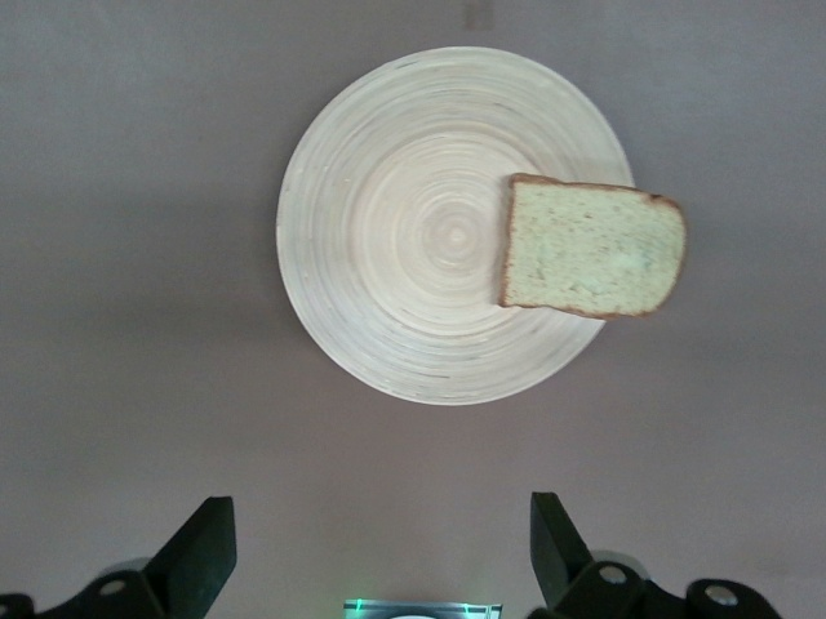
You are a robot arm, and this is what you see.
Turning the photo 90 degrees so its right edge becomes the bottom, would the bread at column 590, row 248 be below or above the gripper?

below

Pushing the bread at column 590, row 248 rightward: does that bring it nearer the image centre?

no

